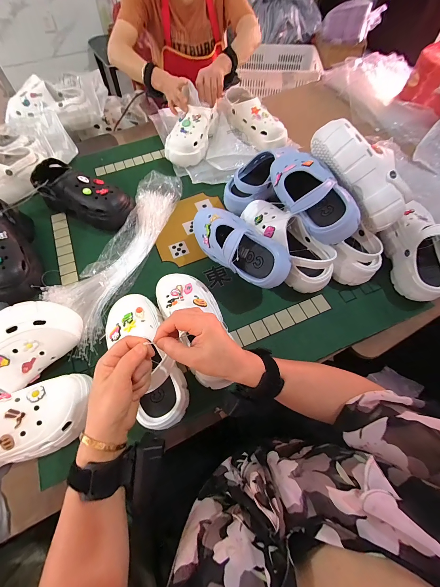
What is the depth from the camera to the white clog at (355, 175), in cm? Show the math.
Edges: (329, 122), (401, 217)
Physical size parallel to the image plane ≈ 25.0 cm
Apparent size = √((401 - 329)² + (217 - 122)²) = 119 px
Focal length ≈ 240 px
Distance = focal length · physical size / apparent size = 240 · 25.0 / 119 = 50.4 cm
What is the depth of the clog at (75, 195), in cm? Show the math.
Edges: (31, 174), (127, 218)
Physical size parallel to the image plane ≈ 28.1 cm
Apparent size = √((127 - 31)² + (218 - 174)²) = 106 px
Distance = focal length · physical size / apparent size = 240 · 28.1 / 106 = 63.6 cm
